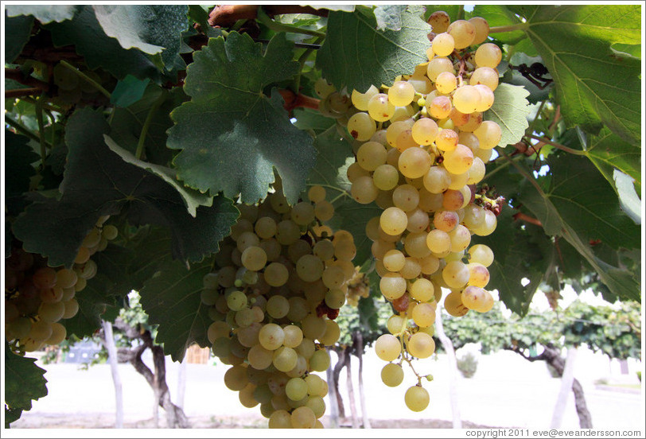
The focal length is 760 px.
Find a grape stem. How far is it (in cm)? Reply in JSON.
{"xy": [251, 13], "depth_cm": 49.0}
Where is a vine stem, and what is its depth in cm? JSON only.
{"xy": [284, 26], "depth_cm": 49.2}
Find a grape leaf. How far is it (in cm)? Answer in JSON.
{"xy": [110, 196], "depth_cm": 49.0}
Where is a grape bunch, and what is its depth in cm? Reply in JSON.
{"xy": [427, 187], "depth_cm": 45.1}
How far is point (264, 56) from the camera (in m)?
0.47
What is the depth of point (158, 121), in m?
0.52
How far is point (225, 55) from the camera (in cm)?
46.5
